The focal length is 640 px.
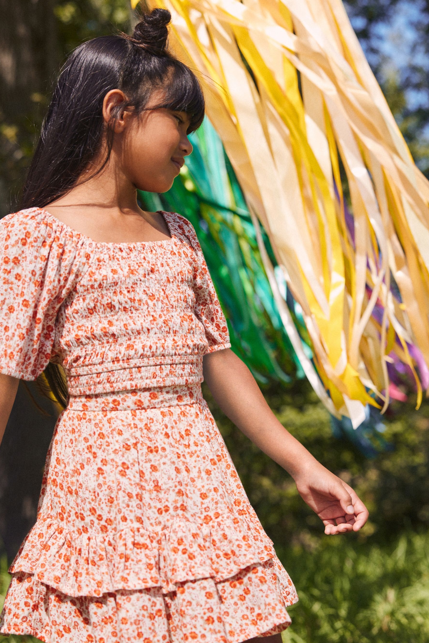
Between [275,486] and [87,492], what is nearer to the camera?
[87,492]

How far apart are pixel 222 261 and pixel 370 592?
6.17 ft

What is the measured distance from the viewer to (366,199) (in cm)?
152

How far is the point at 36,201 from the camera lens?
121cm

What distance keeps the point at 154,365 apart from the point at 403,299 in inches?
27.6

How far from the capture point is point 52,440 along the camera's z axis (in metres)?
1.17

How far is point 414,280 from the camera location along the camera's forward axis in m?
1.52

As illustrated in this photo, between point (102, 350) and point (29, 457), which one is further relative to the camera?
point (29, 457)

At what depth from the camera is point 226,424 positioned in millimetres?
5186

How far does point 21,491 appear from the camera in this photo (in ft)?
7.91

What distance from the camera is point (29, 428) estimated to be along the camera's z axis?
1.95m

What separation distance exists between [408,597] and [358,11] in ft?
12.2

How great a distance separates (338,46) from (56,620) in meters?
1.35

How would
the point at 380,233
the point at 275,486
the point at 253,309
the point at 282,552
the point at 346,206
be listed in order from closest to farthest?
1. the point at 380,233
2. the point at 253,309
3. the point at 346,206
4. the point at 282,552
5. the point at 275,486

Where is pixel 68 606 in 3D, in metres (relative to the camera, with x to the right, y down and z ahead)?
(-0.23, 0.45, 1.02)

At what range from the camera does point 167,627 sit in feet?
3.31

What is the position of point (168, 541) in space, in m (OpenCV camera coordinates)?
(-0.07, 0.35, 1.03)

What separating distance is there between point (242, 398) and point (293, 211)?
0.50m

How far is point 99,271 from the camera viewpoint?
110cm

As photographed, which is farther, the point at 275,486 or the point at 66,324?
the point at 275,486

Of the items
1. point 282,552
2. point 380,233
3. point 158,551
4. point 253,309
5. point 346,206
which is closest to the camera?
point 158,551

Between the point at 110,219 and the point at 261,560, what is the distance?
2.13ft

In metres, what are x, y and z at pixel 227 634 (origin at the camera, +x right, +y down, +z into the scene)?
(0.02, 0.49, 1.01)
